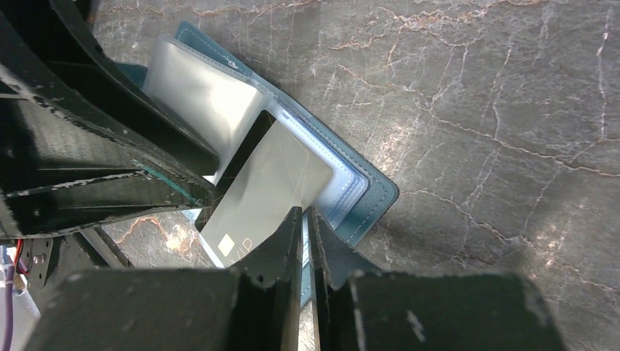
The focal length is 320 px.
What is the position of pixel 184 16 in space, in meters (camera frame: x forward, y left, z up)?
(0.218, 0.086, 0.112)

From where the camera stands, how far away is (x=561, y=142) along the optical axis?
109mm

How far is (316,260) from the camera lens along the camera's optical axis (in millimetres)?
86

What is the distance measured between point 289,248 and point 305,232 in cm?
5.6

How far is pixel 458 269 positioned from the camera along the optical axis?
0.126 metres

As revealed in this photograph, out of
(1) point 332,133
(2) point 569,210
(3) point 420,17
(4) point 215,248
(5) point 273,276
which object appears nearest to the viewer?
(5) point 273,276

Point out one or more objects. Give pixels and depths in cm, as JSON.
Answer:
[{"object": "credit card", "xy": [267, 183], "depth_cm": 16.4}]

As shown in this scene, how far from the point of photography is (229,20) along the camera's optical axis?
0.638ft

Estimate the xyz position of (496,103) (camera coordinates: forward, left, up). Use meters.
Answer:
(0.119, -0.071, 0.028)

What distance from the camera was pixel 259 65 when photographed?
0.182m

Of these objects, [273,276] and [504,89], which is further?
[504,89]

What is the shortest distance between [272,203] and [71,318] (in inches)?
5.22

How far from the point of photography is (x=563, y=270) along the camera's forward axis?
108mm

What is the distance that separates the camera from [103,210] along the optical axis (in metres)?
0.146

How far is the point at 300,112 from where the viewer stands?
0.540ft

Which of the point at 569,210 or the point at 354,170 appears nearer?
the point at 569,210

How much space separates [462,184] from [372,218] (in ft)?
0.132

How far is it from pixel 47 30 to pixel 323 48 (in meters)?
0.122
